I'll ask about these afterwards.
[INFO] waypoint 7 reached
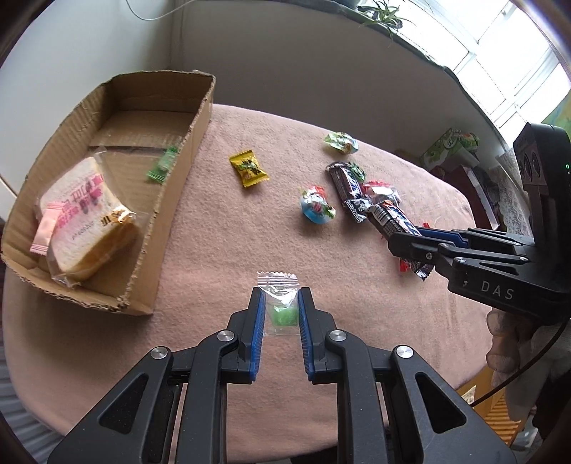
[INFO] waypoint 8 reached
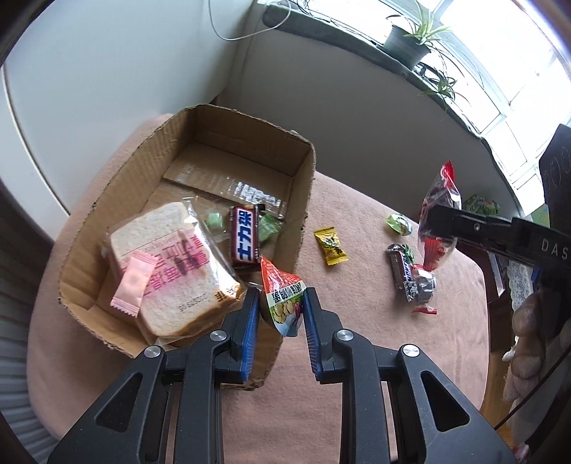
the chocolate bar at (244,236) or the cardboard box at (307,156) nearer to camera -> the chocolate bar
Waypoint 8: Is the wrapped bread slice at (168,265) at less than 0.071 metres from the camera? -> no
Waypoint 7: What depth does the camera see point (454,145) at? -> ~0.642 metres
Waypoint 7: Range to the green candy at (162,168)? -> ~0.194 metres
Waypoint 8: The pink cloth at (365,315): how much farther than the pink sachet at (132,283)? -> ~0.113 metres
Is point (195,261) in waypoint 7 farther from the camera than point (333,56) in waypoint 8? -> no
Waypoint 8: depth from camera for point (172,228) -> ~0.171 metres
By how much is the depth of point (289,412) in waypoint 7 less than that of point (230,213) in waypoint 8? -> 0.070 metres
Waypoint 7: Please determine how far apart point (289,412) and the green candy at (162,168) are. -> ~0.263 metres
